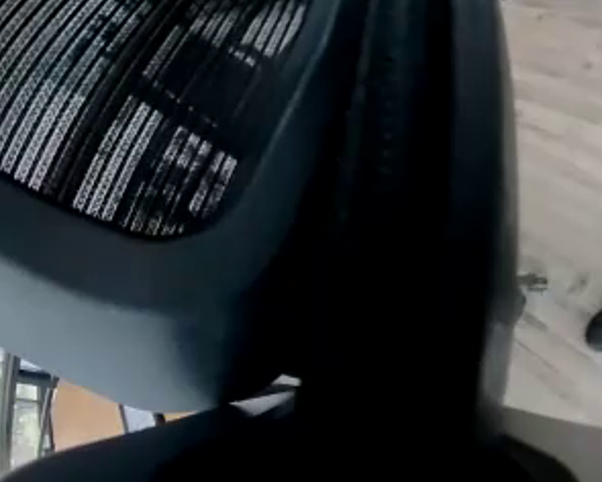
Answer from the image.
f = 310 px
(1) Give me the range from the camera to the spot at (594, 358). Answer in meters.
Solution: Its depth is about 0.598 m.
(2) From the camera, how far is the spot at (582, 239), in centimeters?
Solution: Roughly 71.6 cm.
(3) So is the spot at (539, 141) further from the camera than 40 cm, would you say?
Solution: yep
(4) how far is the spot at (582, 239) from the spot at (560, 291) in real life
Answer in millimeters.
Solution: roughly 183 mm
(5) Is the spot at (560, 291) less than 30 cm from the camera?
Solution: nope
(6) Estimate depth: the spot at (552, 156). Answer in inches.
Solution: 33.4 in.
